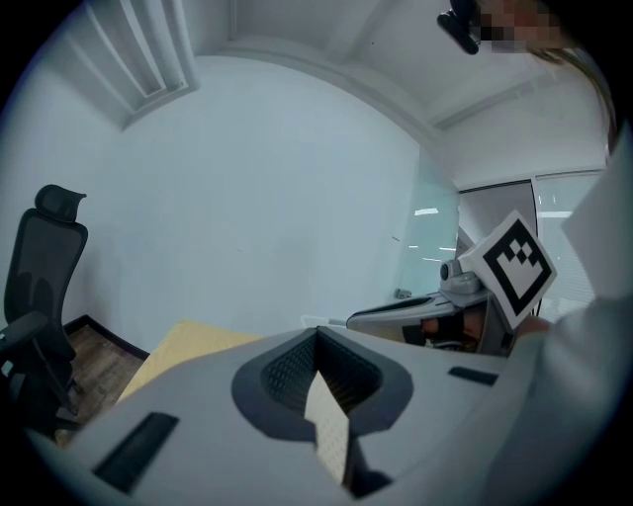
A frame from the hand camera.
<question>what's the gap in depth from point (326, 155) to point (441, 240)
(in centimeters) Leave out the unit.</question>
<answer>37.8</answer>
<question>How far off is point (367, 210) from whoever took this picture in centimeters? Leave out the unit.</question>
<answer>98.2</answer>
<question>How far off is point (204, 292) from whoever took this picture in centimeters? Leave out the unit.</question>
<answer>70.3</answer>
